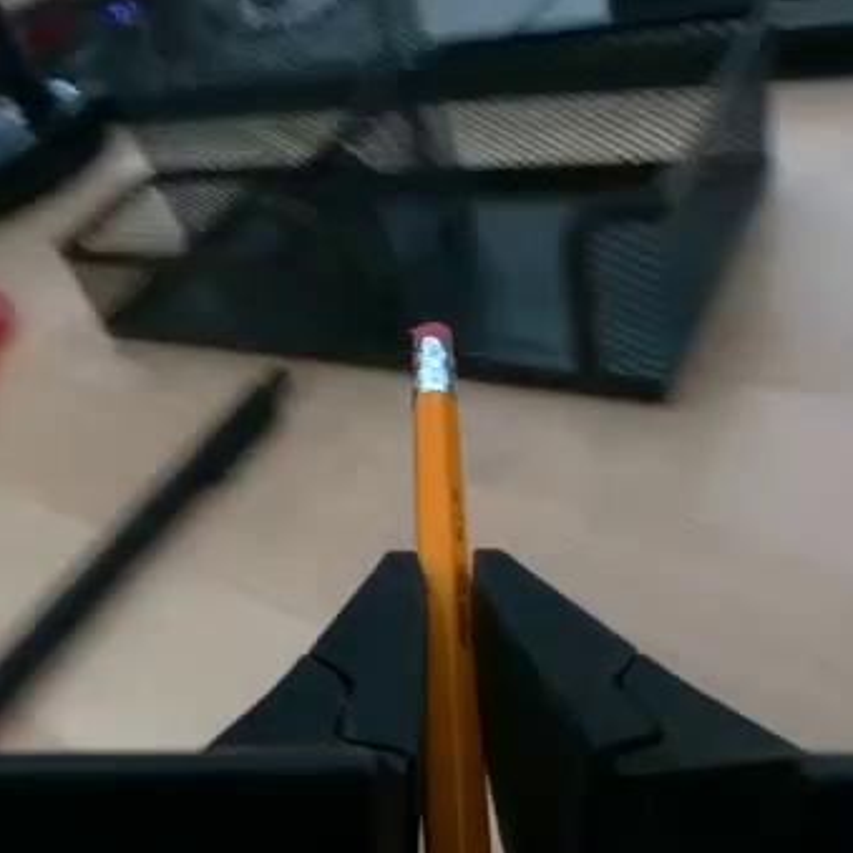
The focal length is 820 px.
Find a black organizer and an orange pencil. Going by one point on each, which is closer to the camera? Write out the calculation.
Black organizer: at (499, 187), depth ~ 28.8 cm
Orange pencil: at (454, 766), depth ~ 8.0 cm
Comparison: 8.0 < 28.8
Closer to the camera: orange pencil
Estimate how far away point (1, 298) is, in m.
0.35
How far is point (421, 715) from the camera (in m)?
0.07
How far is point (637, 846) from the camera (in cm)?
5.2
